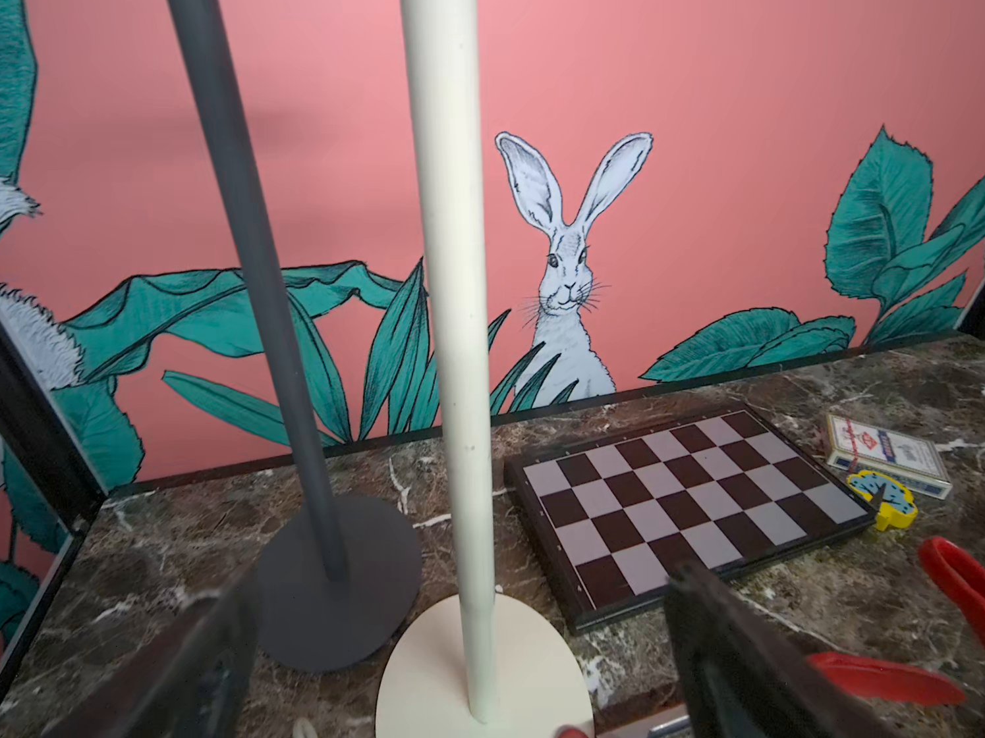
[INFO] gripper translation to the pole seen at 449,217: Left 2 mm; up 59 mm; forward 63 mm
[INFO] the checkered board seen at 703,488 lateral position vs fingertips: Right 218 mm
[INFO] end effector approach offset of the checkered board: 229 mm
